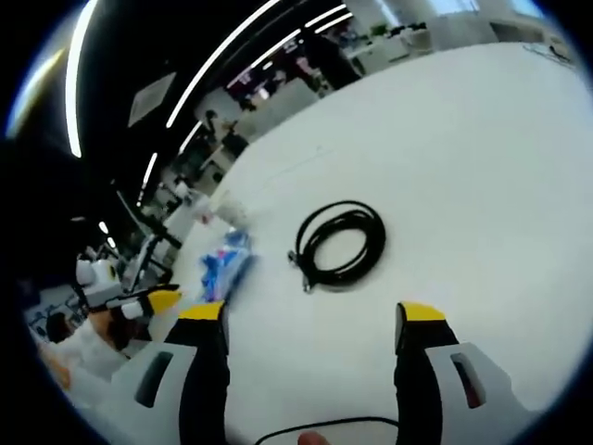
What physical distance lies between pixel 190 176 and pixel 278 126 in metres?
4.532

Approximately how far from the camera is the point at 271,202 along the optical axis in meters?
0.428

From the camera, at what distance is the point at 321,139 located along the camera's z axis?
19.30 inches

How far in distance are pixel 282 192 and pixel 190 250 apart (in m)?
0.464

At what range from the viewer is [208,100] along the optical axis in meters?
3.712

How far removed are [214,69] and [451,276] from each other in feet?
17.586

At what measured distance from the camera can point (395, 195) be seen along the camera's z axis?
0.230m

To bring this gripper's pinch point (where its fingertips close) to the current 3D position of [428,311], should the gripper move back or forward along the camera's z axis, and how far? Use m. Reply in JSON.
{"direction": "back", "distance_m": 0.048}

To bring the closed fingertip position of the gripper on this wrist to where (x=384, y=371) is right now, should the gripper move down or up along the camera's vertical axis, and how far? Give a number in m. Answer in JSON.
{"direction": "down", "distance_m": 0.072}

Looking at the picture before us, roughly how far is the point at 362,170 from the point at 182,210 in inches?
87.65

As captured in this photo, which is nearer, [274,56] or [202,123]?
[274,56]

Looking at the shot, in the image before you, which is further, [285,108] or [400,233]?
[285,108]

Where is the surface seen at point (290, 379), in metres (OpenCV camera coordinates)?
(-0.017, 0.171, 0.154)

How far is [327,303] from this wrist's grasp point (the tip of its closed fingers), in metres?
0.079

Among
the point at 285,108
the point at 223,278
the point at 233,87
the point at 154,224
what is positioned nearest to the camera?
the point at 223,278

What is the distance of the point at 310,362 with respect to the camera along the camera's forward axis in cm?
15.8

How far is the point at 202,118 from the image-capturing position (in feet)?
12.798

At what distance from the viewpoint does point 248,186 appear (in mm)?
611

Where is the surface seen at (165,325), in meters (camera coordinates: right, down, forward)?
(-0.429, 0.330, 0.411)

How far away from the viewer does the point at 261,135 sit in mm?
1204

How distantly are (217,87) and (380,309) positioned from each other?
5.187 meters

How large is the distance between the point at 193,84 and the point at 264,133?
12.987 feet

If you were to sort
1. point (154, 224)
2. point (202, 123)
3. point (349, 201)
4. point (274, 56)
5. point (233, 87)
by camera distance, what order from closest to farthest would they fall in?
point (349, 201)
point (154, 224)
point (274, 56)
point (233, 87)
point (202, 123)

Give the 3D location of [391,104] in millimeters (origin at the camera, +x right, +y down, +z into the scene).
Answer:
(207, -276, 392)

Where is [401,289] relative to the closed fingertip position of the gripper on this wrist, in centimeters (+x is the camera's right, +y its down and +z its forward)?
(7.6, 1.1, 2.9)

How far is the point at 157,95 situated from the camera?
7.641ft

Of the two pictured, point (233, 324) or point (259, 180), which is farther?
point (259, 180)
